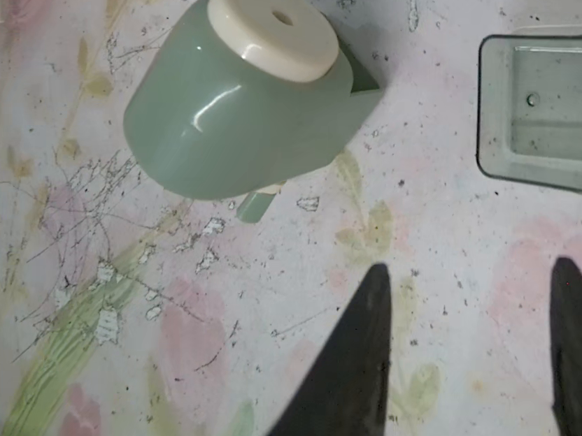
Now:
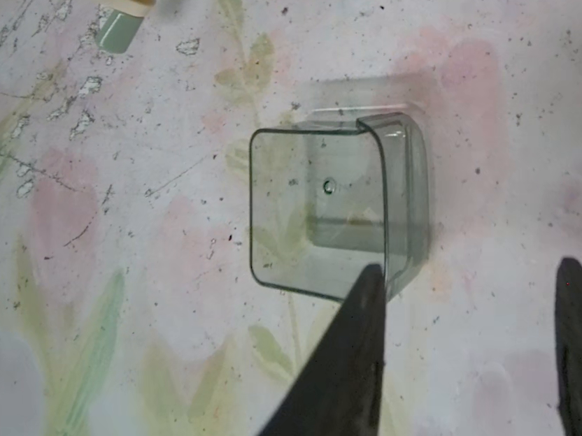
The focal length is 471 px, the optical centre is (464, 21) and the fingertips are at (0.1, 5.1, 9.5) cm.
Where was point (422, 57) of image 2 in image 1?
[537, 245]
